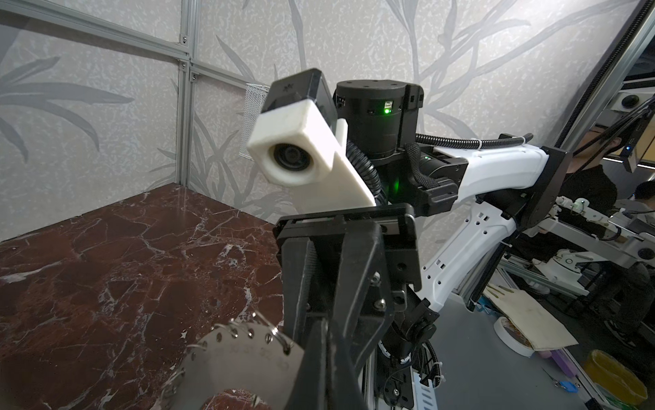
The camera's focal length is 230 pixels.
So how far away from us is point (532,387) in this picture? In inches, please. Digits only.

20.1

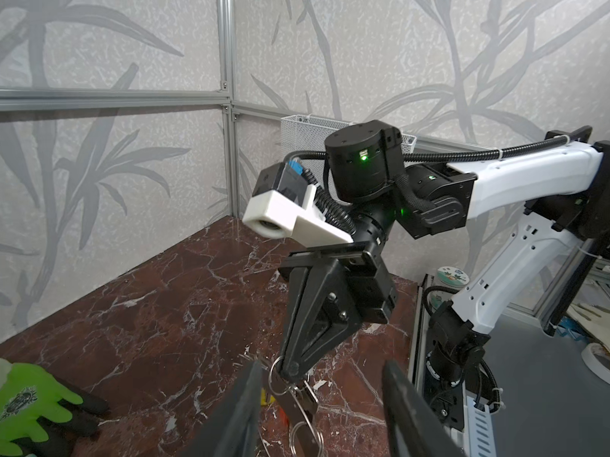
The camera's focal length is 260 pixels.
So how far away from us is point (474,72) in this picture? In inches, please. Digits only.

21.8

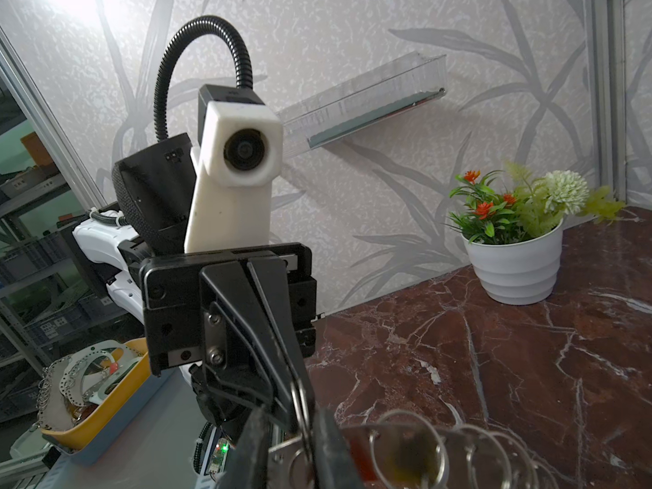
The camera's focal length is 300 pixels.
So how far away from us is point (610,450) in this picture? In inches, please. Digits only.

13.1

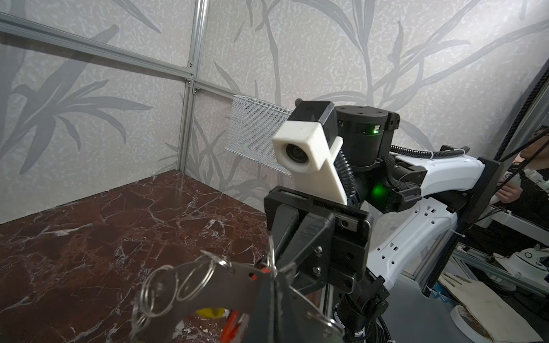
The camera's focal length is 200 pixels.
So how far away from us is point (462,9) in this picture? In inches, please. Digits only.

20.2

